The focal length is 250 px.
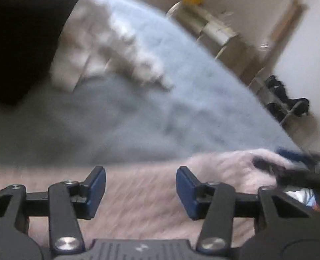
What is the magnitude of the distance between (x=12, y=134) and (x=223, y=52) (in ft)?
6.541

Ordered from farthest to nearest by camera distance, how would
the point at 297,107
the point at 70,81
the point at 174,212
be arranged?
the point at 297,107 > the point at 70,81 > the point at 174,212

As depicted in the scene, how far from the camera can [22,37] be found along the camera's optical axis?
11.42 inches

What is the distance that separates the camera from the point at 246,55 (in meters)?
2.122

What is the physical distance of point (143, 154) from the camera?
13.71 inches

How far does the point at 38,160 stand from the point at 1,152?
0.139 ft

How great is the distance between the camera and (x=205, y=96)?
69.4cm

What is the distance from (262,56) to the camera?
209.9 cm

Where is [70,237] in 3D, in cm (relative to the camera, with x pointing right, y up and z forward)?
(-2.6, -3.2, 6.6)

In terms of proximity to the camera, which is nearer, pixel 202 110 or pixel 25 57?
pixel 25 57

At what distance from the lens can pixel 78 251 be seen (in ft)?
0.201

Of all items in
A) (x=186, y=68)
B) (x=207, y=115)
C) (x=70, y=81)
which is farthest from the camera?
(x=186, y=68)

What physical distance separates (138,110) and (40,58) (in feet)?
0.613

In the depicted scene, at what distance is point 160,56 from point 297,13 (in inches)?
76.29

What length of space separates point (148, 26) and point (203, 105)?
556 mm

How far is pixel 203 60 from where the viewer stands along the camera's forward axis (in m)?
1.099

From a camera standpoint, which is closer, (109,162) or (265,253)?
(265,253)

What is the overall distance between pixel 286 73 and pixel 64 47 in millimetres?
2107

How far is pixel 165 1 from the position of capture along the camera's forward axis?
2.258 meters

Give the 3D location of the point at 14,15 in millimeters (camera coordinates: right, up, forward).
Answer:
(-203, 160, 282)

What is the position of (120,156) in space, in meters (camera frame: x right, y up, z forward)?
(-0.051, -0.034, 0.322)

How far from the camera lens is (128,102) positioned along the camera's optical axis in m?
0.430

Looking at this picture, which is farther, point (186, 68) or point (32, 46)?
point (186, 68)
